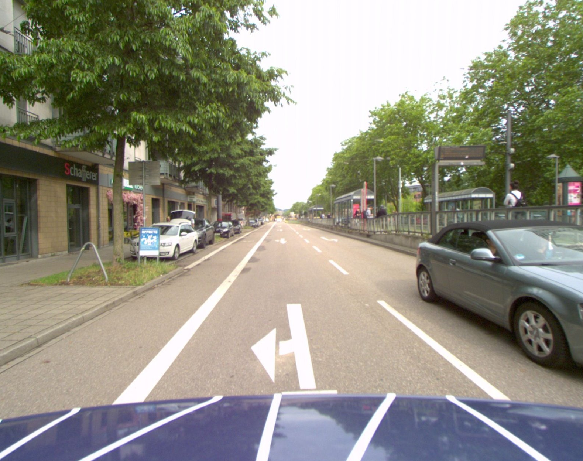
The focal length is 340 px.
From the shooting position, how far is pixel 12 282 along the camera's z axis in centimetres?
844

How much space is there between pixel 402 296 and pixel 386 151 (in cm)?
4149

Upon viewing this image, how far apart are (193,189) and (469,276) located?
1177 inches

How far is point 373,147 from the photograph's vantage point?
49.4 m

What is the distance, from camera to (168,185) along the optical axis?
26.5 meters

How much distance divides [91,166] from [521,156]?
45.0m

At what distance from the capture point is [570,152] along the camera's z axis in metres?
31.2

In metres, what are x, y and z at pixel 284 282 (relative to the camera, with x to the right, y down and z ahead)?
(-0.19, 1.36, 8.90)

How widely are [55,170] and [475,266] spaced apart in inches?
577

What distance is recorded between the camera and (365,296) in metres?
7.08

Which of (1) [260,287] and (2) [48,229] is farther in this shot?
(2) [48,229]

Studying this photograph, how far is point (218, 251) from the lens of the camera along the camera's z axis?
1736cm

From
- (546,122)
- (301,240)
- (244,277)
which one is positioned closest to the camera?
(244,277)

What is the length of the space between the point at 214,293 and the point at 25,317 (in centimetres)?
351

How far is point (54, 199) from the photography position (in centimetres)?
1297

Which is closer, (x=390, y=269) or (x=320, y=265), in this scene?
(x=390, y=269)

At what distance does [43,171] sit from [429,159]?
134ft

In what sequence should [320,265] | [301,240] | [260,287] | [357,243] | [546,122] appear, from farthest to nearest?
[546,122]
[301,240]
[357,243]
[320,265]
[260,287]

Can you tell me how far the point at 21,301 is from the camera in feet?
21.7

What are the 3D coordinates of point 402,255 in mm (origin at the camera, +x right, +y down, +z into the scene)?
(4351, 982, 13482)

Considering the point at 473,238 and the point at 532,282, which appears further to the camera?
the point at 473,238

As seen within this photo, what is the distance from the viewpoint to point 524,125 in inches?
1326

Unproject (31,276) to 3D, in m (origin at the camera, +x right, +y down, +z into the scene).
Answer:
(-7.40, 1.32, 9.28)
